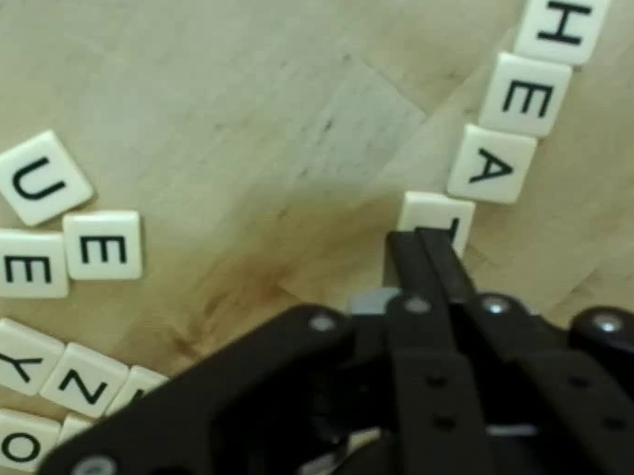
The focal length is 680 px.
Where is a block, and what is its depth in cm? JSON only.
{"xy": [32, 172], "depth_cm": 16.1}
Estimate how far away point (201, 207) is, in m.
0.17
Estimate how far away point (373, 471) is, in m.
0.09
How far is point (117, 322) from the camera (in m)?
0.19
